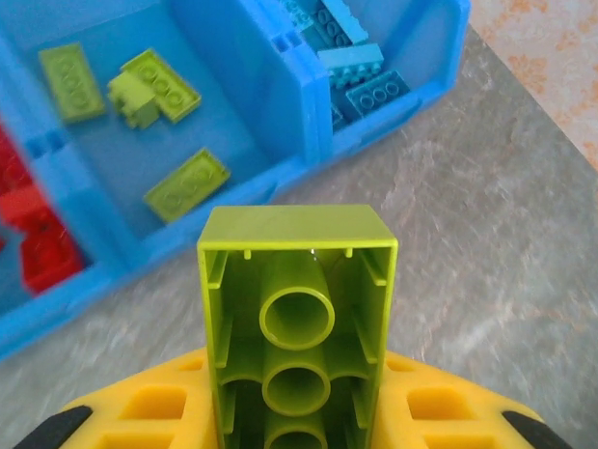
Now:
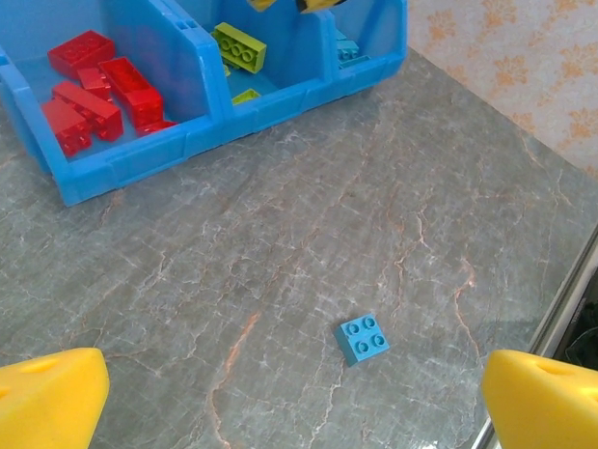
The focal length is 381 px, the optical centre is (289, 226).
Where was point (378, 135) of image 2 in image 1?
[387, 214]
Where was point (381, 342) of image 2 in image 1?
out of view
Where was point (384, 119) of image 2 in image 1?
[402, 180]
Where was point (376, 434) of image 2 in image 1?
out of view
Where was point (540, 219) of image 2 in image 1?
[589, 351]
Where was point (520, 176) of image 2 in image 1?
[579, 273]
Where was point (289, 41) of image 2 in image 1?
[260, 87]
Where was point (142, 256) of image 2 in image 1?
out of view
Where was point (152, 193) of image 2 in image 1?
[43, 349]
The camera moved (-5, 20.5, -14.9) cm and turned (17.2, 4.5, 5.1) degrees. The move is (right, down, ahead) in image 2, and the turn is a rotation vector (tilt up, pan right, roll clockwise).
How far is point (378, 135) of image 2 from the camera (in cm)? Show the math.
In image 1: (387, 214)
Lens distortion: small
With the camera's turn undone = (387, 214) rotated by (-17.2, -4.5, -5.1) degrees = (362, 322)
Disparity in y = 322 - 135 = 187 px
Pixels from centre = 322 - 226 = 96 px
Depth = (focal length * move down - pixels from centre * move ahead) / disparity = (381 * 20.5 - 96 * (-14.9)) / 187 = (7810.5 - (-1430.4)) / 187 = 9240.9 / 187 = 49.4 cm
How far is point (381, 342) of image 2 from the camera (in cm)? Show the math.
In image 1: out of view, so can't triangulate
Depth ≈ 30.9 cm
